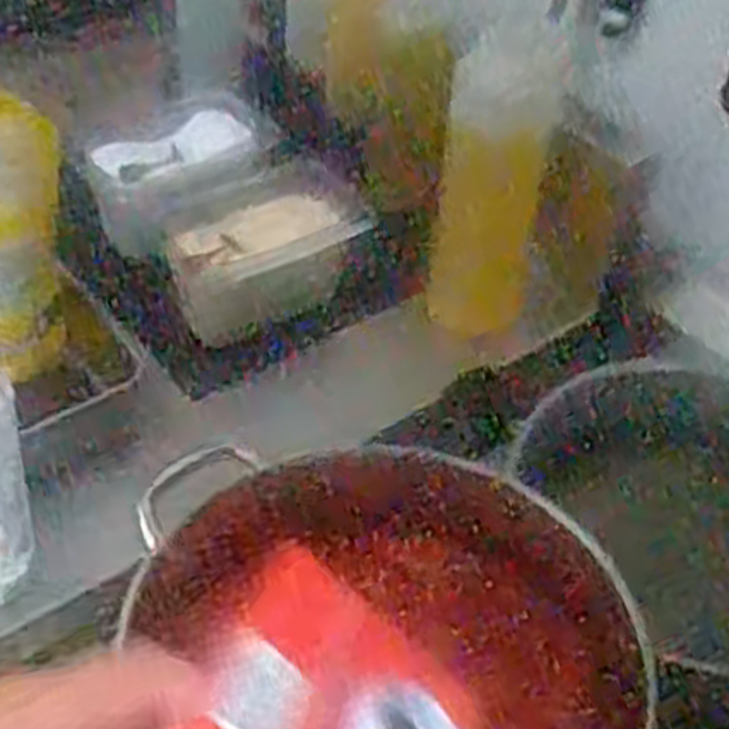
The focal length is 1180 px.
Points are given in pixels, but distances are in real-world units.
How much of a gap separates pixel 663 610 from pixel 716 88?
379mm

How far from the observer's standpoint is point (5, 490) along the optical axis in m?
0.681

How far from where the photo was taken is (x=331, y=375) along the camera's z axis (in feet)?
2.993

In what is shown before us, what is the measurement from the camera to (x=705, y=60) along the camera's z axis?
0.856 meters

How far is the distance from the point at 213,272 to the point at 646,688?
40.6 cm

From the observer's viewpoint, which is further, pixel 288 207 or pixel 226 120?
pixel 226 120

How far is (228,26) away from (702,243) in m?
0.486

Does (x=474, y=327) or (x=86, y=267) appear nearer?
(x=86, y=267)

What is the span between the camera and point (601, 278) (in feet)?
3.015

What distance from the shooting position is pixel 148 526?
2.286 feet

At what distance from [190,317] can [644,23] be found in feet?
1.345

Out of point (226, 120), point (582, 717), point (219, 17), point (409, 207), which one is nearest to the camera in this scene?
point (582, 717)

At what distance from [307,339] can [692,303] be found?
0.307 m

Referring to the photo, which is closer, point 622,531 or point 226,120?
point 622,531

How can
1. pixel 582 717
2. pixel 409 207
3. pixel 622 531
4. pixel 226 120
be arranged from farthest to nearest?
pixel 226 120
pixel 409 207
pixel 622 531
pixel 582 717

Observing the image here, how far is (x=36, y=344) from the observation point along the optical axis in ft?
2.702

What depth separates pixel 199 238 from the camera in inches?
32.58

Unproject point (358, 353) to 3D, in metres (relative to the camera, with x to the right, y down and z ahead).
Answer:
(-0.004, -0.009, 0.912)

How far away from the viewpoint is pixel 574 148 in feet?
2.855

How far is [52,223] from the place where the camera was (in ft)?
2.531

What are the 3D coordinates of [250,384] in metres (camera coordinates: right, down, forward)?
(-0.085, 0.014, 0.889)

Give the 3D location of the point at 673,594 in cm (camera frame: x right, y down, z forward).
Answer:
(19.2, 14.3, 73.3)

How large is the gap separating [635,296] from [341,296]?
23.6 cm
